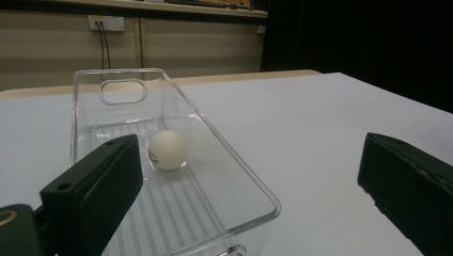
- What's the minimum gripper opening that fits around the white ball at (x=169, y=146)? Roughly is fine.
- Looks like 4 centimeters.
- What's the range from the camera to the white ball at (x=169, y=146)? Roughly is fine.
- The white ball at (x=169, y=146) sits about 23 centimeters away.
